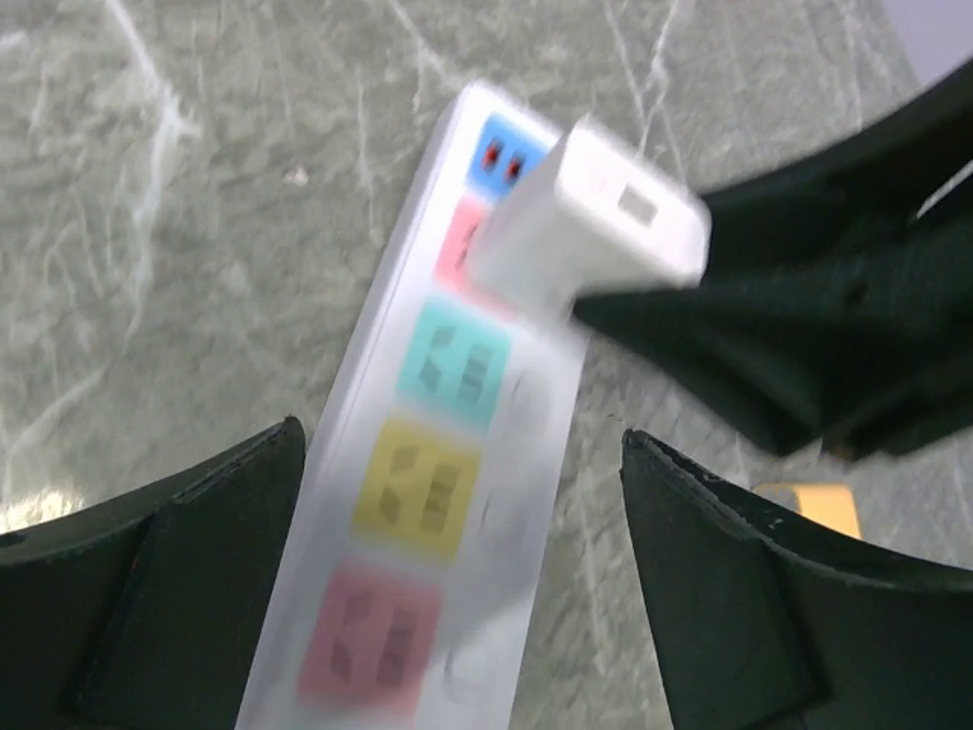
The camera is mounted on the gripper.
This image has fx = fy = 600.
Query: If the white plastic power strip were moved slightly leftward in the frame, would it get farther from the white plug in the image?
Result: yes
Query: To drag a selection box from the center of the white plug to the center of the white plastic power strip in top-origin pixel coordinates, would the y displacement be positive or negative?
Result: positive
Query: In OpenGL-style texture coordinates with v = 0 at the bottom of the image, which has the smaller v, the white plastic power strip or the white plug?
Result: the white plastic power strip
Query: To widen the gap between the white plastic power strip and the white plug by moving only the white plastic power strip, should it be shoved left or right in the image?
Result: left
